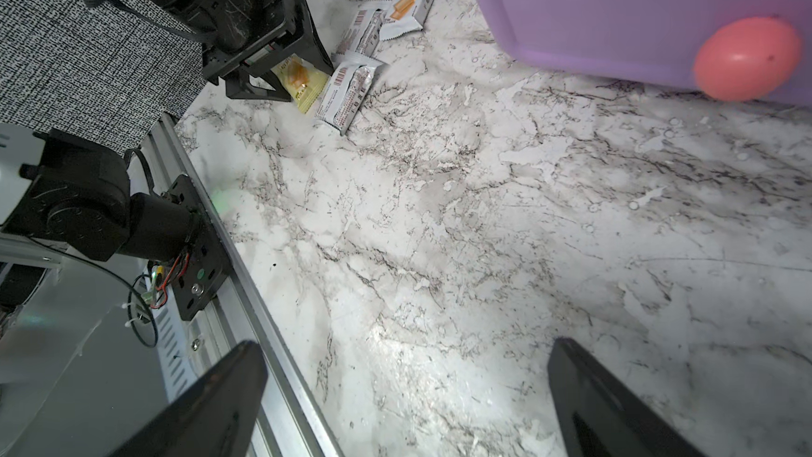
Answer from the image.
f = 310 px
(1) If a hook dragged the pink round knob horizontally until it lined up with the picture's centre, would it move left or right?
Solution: left
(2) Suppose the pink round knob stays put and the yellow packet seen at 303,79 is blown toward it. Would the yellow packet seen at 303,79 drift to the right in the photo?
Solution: yes
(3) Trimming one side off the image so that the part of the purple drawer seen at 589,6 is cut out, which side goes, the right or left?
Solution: right
